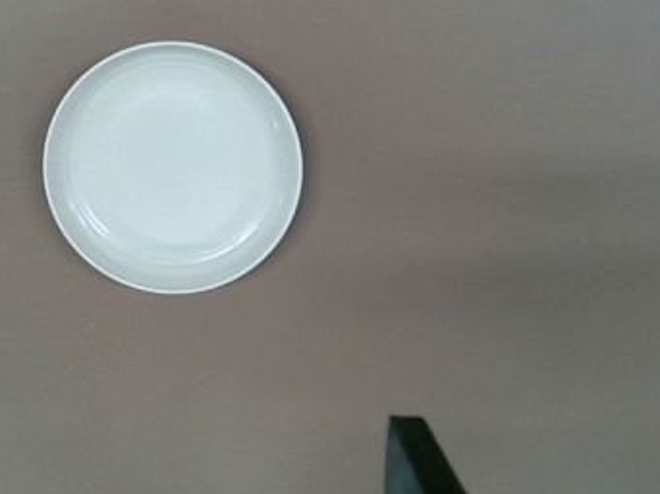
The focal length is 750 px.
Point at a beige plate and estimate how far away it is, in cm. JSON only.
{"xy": [172, 168], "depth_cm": 59.3}
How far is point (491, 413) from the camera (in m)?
0.637
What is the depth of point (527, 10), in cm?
56.6
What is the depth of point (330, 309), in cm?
62.1
